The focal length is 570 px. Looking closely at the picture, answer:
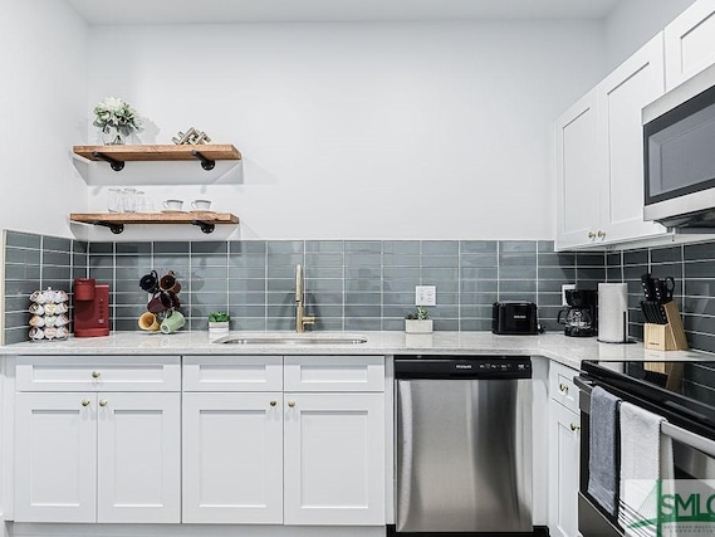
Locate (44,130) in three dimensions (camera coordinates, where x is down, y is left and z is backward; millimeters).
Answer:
(-674, 1526, -2806)

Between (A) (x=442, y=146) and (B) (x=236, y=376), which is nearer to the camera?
(B) (x=236, y=376)

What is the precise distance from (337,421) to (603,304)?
49.9 inches

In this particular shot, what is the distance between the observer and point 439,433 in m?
2.42

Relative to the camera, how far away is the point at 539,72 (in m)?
3.13

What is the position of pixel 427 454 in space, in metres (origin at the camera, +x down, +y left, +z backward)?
(0.79, -0.30, -2.43)

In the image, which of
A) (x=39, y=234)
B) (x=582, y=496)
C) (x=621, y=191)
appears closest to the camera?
(x=582, y=496)

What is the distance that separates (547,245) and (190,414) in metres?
2.00

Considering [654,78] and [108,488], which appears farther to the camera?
[108,488]

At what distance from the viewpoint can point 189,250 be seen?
3.15 metres

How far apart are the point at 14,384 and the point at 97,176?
1228 mm

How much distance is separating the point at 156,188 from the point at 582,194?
2.22 meters

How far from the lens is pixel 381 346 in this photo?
8.12ft

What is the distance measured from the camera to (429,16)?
309 cm

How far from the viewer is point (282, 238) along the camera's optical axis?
3.14 metres

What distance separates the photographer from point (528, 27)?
3.13 m

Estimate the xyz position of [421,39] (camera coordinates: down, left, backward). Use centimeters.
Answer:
(-125, -35, -314)

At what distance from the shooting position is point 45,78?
2.81 m

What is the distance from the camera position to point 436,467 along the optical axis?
242 cm

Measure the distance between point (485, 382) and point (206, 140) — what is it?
6.17 feet

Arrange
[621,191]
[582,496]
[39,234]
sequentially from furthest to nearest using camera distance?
[39,234]
[621,191]
[582,496]

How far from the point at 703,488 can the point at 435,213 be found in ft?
6.80

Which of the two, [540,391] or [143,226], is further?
[143,226]
